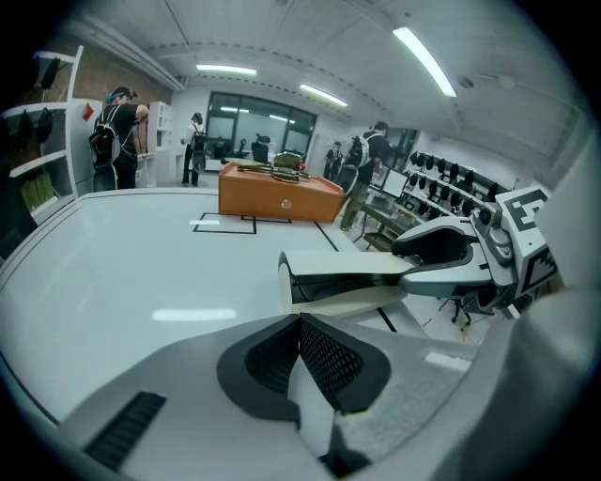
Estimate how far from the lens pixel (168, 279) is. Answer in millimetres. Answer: 111 mm
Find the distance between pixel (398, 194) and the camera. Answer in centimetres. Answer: 205.7 cm
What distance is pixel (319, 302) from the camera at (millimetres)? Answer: 112 mm
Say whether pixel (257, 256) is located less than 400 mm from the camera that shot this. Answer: yes
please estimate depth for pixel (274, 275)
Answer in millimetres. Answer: 158 mm
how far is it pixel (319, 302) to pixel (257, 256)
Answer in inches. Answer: 3.9 in
